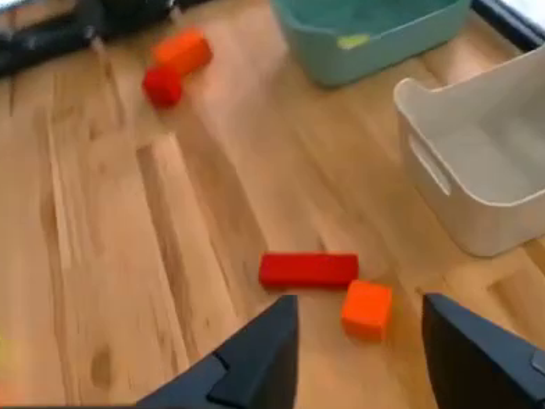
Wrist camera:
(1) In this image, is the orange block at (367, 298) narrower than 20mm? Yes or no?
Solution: No
